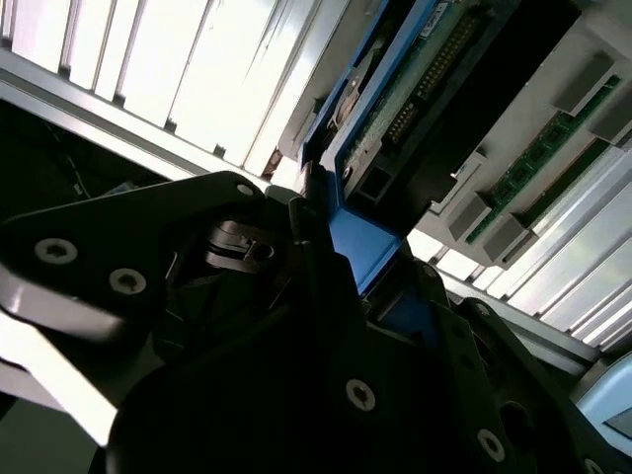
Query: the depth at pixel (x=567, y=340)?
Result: 0.374 metres
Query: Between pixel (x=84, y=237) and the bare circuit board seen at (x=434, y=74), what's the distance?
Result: 0.096 metres
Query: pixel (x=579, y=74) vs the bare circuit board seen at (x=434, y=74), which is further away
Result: pixel (x=579, y=74)
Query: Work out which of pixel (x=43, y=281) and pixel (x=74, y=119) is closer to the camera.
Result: pixel (x=43, y=281)
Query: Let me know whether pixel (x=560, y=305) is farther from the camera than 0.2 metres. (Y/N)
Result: Y
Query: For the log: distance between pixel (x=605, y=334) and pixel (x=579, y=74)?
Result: 0.254 metres
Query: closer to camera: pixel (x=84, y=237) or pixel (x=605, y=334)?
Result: pixel (x=84, y=237)
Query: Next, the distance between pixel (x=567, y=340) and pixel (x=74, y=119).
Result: 0.471 metres
